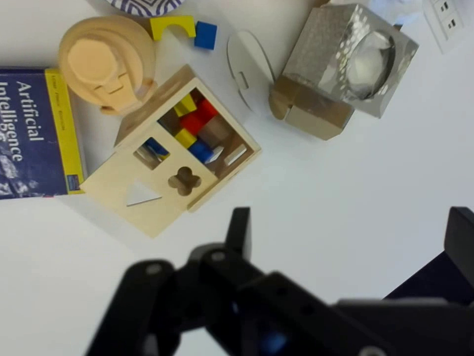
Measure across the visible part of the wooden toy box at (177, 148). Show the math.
Real size ≈ 21.3 cm
Endpoints: (110, 209), (223, 107)
Size in the image = √((223 - 110)² + (209 - 107)²) = 152 px
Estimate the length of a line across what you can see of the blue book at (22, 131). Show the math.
Real size ≈ 17.8 cm
Endpoints: (22, 69), (22, 197)
Size in the image = 197 - 69 = 128 px
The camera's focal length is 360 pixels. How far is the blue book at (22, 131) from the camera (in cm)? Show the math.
Depth = focal length · real size / size in the image = 360 · 17.8 / 128 = 50.1 cm
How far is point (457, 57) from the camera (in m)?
0.67
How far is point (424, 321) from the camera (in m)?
0.09
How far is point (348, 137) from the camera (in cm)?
67.8
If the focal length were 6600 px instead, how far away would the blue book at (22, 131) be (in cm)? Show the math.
Depth = focal length · real size / size in the image = 6600 · 17.8 / 128 = 917.8 cm
